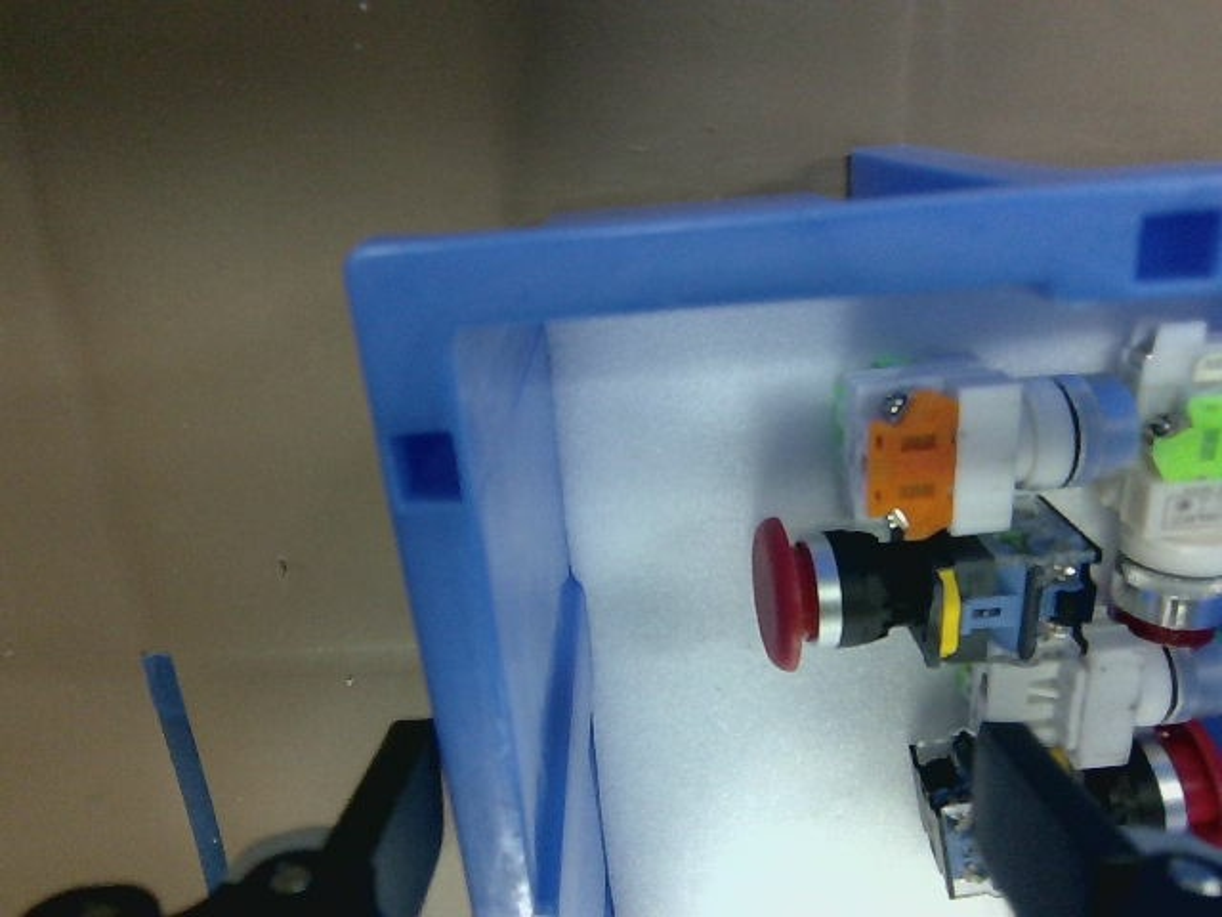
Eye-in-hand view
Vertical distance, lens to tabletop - 248 mm
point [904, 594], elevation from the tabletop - 62 mm
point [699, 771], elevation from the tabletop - 29 mm
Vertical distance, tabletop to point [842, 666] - 29 mm
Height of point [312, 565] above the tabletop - 0 mm
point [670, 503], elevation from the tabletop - 30 mm
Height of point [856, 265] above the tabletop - 139 mm
